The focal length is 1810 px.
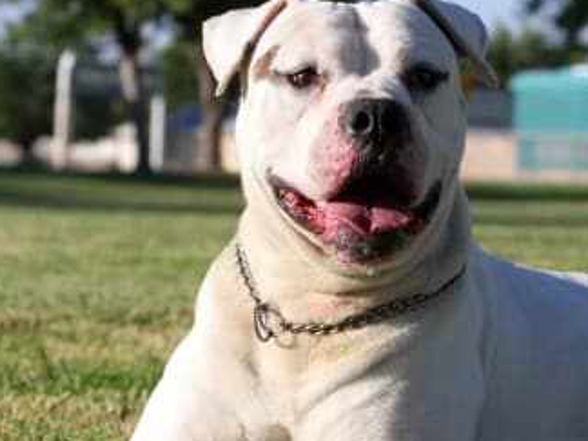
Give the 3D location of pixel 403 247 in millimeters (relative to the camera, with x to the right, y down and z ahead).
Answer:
(266, 66, 4378)

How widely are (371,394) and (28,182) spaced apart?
3742 cm

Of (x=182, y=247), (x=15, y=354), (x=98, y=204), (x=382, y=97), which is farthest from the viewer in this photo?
(x=98, y=204)

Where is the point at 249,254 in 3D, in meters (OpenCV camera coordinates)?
(-0.12, 0.09, 4.70)

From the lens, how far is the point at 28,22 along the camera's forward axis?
52.0 meters

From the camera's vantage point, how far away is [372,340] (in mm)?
4436

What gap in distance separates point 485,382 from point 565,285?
1.98ft

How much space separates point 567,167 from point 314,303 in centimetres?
6528

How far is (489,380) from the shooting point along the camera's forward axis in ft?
15.5

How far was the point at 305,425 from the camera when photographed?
4437 mm

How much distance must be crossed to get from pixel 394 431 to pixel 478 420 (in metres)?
0.40

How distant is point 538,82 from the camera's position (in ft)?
237

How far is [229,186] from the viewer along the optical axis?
44.4 m

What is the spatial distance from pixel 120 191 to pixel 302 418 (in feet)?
113

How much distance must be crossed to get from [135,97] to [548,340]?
4740cm

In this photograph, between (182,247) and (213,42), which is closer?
(213,42)

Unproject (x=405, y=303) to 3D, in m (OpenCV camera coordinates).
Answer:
(0.28, 0.21, 4.49)

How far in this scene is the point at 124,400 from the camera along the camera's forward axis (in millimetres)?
7081

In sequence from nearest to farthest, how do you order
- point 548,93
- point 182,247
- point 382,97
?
1. point 382,97
2. point 182,247
3. point 548,93

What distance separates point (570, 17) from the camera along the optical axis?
49.7m

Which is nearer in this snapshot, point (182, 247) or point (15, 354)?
point (15, 354)

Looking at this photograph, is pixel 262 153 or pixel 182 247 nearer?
pixel 262 153

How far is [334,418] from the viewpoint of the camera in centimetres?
438
